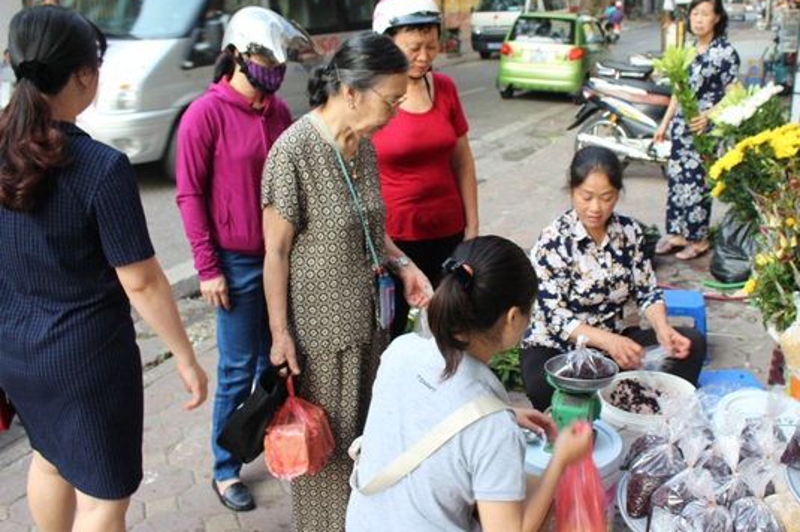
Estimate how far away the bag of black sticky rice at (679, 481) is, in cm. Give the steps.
Opposite edges: (705, 436), (665, 509)
True size ≈ 25.3 cm
Size in pixels = √((705 − 665)² + (509 − 436)²) = 83 px
Focal length ≈ 800 px
Depth = focal length × true size ÷ size in pixels = 800 × 25.3 ÷ 83 = 243.9 cm
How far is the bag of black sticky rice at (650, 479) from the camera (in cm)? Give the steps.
Opposite edges: (675, 444), (626, 511)
True size ≈ 26.3 cm
Size in pixels = √((675 − 626)² + (511 − 444)²) = 83 px
Depth = focal length × true size ÷ size in pixels = 800 × 26.3 ÷ 83 = 253.5 cm
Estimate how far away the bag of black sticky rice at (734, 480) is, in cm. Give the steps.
Opposite edges: (720, 435), (731, 504)
True size ≈ 21.3 cm
Size in pixels = √((731 − 720)² + (504 − 435)²) = 70 px
Depth = focal length × true size ÷ size in pixels = 800 × 21.3 ÷ 70 = 243.4 cm
